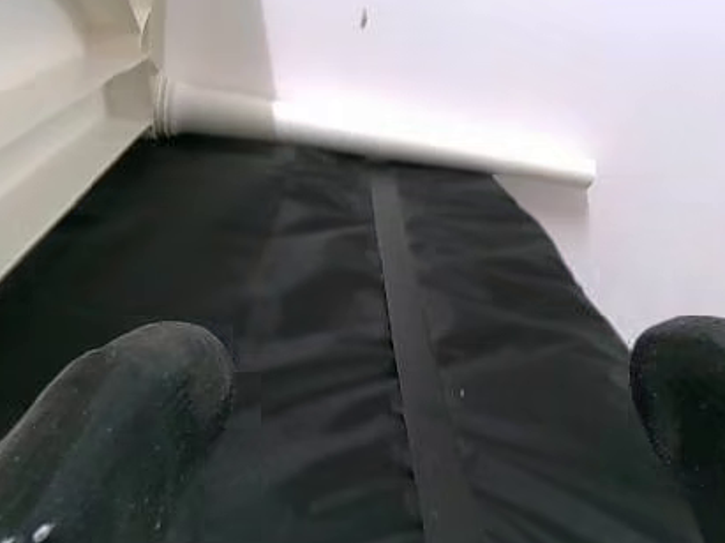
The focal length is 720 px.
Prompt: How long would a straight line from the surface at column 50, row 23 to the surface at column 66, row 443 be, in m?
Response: 0.373 metres

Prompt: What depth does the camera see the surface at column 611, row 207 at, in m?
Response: 0.545 metres

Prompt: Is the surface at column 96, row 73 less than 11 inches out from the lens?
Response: no

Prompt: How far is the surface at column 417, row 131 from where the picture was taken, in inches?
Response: 21.7 inches

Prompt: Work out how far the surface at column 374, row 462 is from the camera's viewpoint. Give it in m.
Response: 0.246 metres

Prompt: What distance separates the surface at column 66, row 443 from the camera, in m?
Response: 0.065 metres

